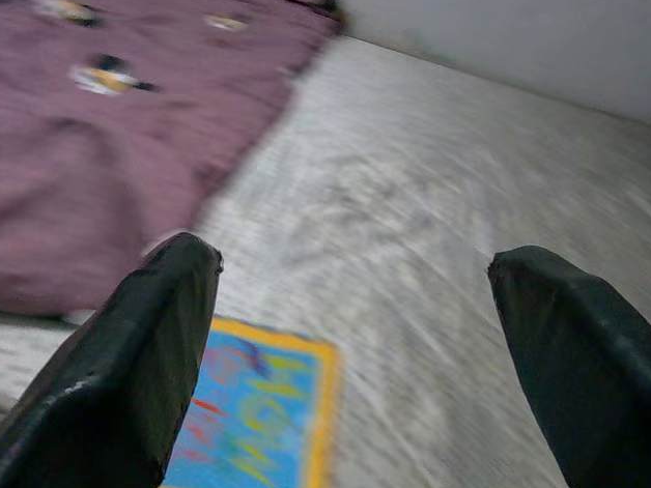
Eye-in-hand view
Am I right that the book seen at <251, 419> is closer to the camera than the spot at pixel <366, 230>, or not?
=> yes
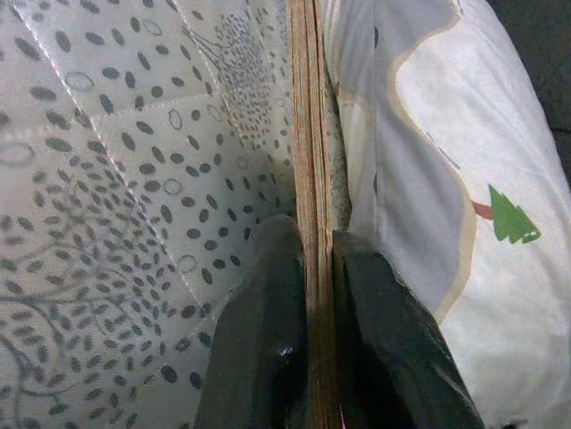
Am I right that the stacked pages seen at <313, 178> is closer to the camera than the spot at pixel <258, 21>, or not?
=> yes
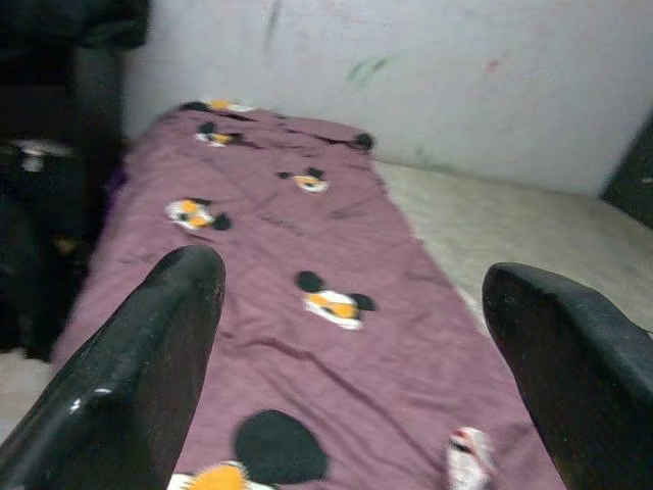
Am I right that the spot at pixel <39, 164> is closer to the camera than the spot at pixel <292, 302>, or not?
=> no
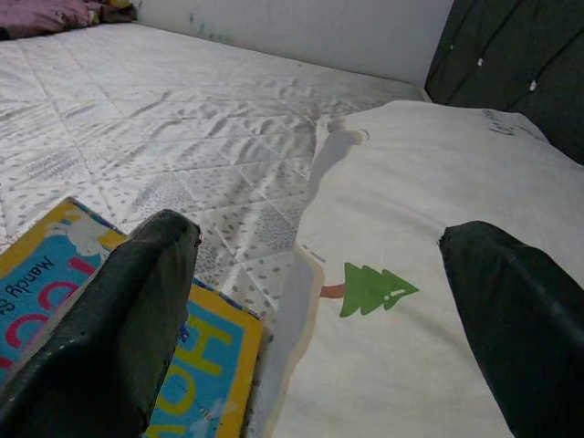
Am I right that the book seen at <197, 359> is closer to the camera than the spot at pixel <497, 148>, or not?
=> yes
